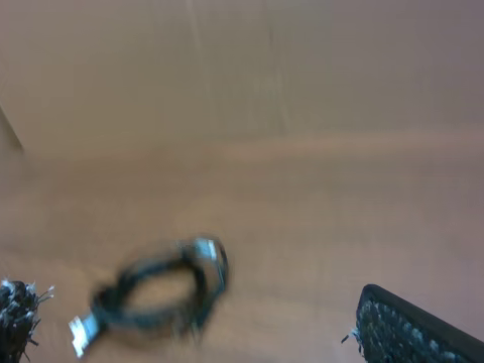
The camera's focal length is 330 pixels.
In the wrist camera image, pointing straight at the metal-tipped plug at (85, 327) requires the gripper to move down.
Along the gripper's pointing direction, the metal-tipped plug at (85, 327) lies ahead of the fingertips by 17.9 cm.
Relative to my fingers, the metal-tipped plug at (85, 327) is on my left.
